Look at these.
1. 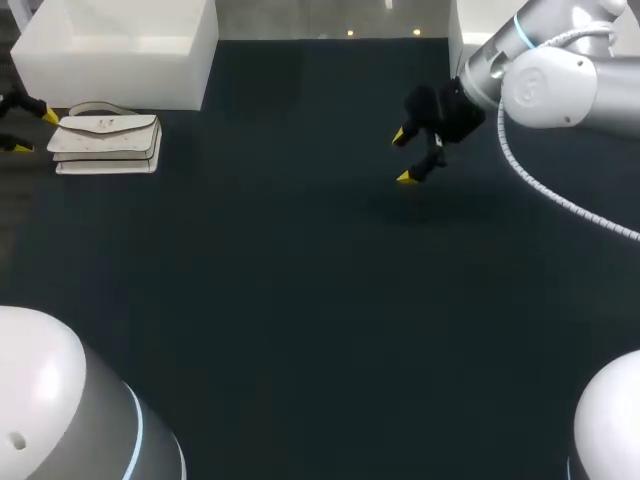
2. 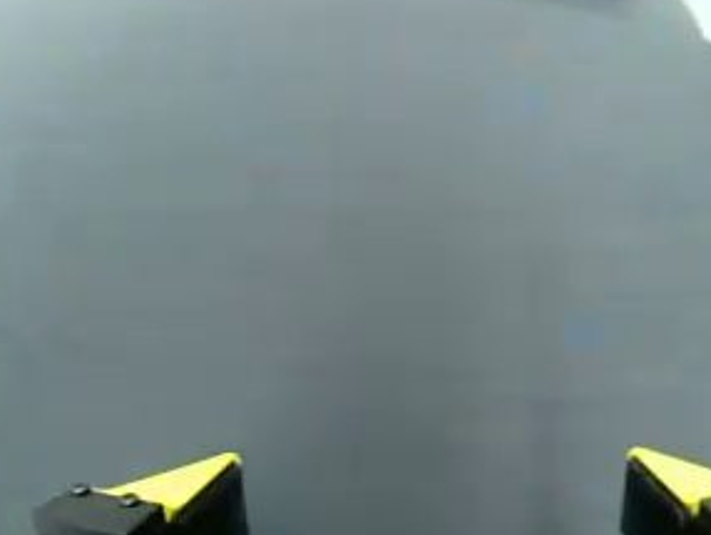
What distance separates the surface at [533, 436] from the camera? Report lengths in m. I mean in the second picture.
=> 0.200 m
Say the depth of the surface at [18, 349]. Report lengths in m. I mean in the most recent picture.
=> 0.217 m
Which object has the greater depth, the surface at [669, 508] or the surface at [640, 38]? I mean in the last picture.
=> the surface at [640, 38]
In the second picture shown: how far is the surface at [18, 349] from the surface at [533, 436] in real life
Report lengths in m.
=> 0.239 m
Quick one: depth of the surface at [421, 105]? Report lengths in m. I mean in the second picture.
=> 0.309 m
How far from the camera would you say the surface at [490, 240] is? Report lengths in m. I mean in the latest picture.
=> 0.254 m
